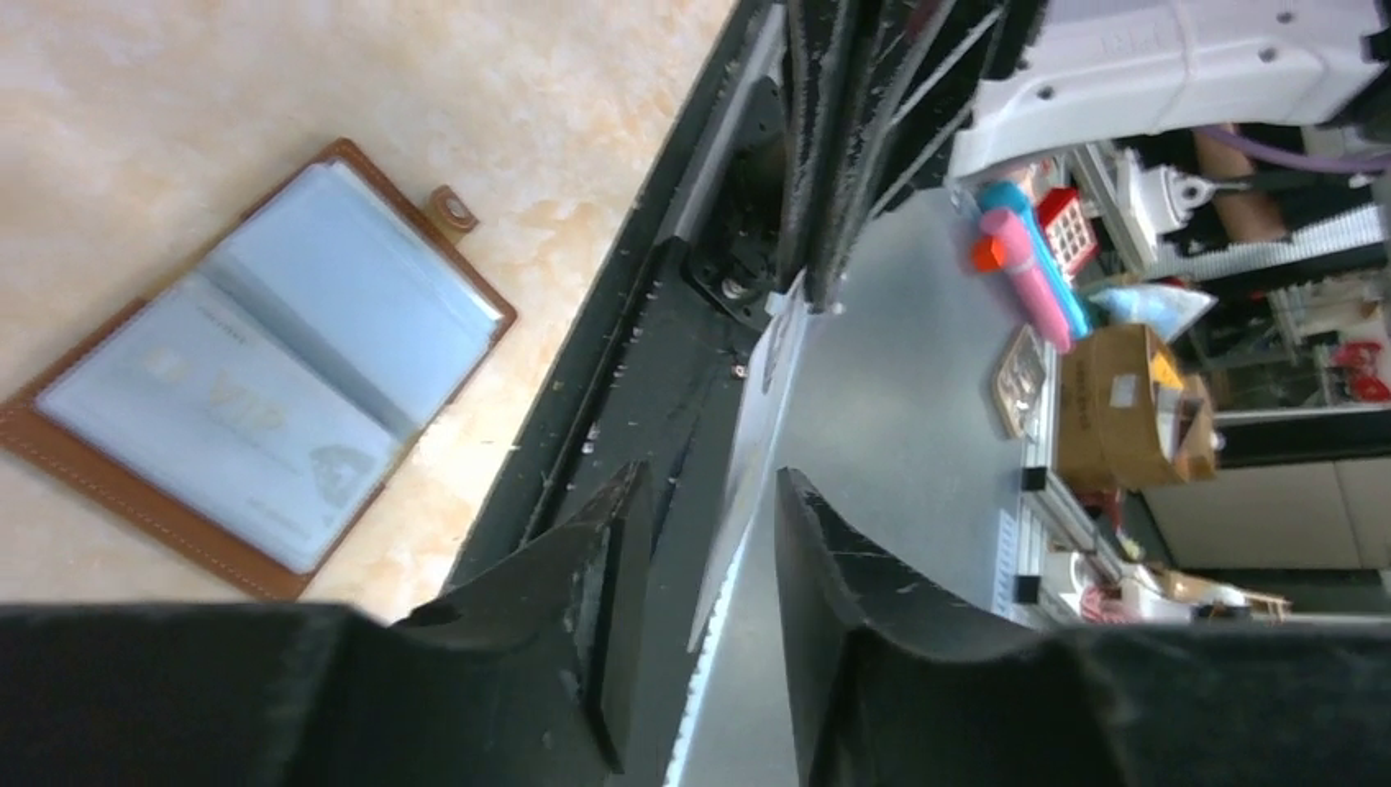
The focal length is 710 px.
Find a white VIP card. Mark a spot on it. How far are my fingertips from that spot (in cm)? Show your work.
Where the fingertips would meet: pixel (707, 486), depth ≈ 14.9 cm
White VIP card: pixel (191, 397), depth ≈ 23.4 cm
Forward = object depth − fingertip depth = 23.4 − 14.9 = 8.5 cm
Right of the fingertips ≈ -17.2 cm
Down from the fingertips ≈ -1.8 cm
Distance = √(forward² + right² + down²) = √(8.5² + (-17.2)² + (-1.8)²) = 19.3 cm
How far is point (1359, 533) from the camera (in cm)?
368.9
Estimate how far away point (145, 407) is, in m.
0.22
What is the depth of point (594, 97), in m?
0.40
